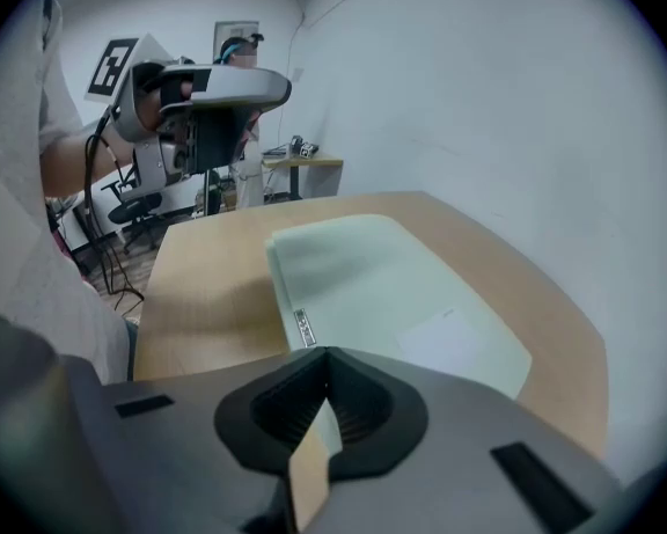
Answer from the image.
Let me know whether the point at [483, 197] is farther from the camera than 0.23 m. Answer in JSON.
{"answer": true}
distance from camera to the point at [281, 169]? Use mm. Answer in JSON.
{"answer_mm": 2219}
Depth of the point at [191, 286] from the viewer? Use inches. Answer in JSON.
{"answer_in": 9.4}
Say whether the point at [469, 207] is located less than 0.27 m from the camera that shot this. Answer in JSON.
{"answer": false}
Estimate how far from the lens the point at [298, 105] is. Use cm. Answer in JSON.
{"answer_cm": 159.3}
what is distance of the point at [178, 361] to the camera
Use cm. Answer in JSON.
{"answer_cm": 15.4}
